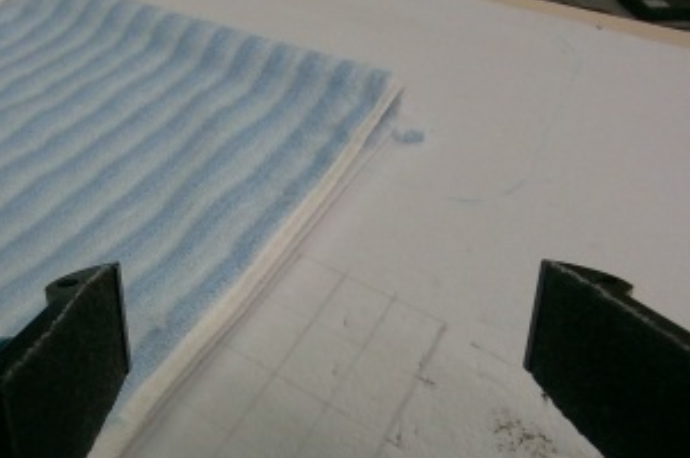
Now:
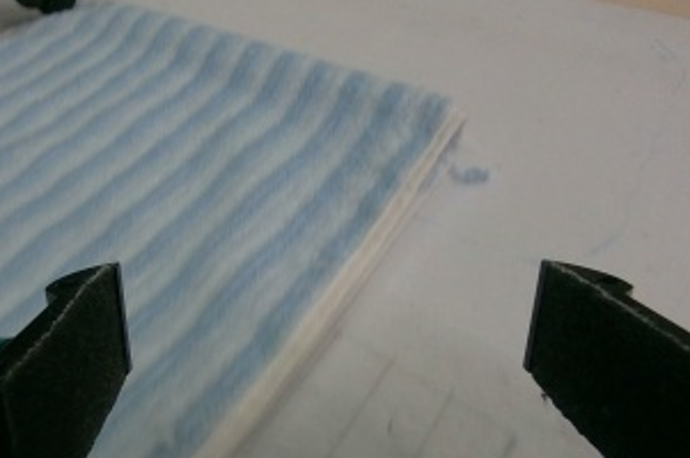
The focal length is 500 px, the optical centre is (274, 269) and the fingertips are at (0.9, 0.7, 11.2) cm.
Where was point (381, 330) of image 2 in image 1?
[337, 250]
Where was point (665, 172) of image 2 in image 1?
[565, 135]
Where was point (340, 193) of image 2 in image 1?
[300, 147]
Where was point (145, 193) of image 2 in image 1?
[129, 148]
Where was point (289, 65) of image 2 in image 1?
[254, 47]
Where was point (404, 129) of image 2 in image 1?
[353, 97]
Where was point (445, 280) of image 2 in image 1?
[389, 213]
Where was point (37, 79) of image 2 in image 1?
[24, 58]
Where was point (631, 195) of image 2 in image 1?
[538, 151]
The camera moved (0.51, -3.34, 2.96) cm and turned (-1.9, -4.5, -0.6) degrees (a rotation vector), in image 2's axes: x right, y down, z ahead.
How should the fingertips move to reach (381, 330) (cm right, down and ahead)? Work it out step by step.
In image 1: (337, 250)
Lens distortion: small
Without the rotation = (337, 250) rotated by (1.9, 4.5, 0.6) degrees = (378, 234)
Shift in y = 234 - 330 = -96 px
Pixels from centre = 234 - 269 = -35 px
Depth = (focal length * move down - pixels from centre * move ahead) / shift = (500 * (-3.34) - (-35) * 2.96) / (-96) = (-1670 - (-103.6)) / (-96) = -1566.4 / (-96) = 16.3 cm
Right of the camera = (x - centre x) * depth / focal length = (381 - 274) * 16.3 / 500 = 3.5 cm
Down from the camera = (y - centre y) * depth / focal length = (330 - 269) * 16.3 / 500 = 2.0 cm
From the fingertips = (right, down, depth) - fingertips = (3.5, 2.0, 16.3) - (0.9, 0.7, 11.2) = (2.6, 1.3, 5.1) cm
Between the fingers? no
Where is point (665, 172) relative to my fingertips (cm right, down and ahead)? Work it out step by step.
In image 1: (565, 135)
Lens distortion: small
Without the rotation = (565, 135) rotated by (1.9, 4.5, 0.6) degrees = (625, 113)
Shift in y = 113 - 172 = -59 px
Pixels from centre = 113 - 269 = -156 px
Depth = (focal length * move down - pixels from centre * move ahead) / shift = (500 * (-3.34) - (-156) * 2.96) / (-59) = (-1670 - (-461.76)) / (-59) = -1208.24 / (-59) = 20.5 cm
Right of the camera ≈ 16.2 cm
Down from the camera ≈ -4.0 cm
From the fingertips = (right, down, depth) - fingertips = (16.2, -4.0, 20.5) - (0.9, 0.7, 11.2) = (15.3, -4.7, 9.3) cm
Between the fingers? no
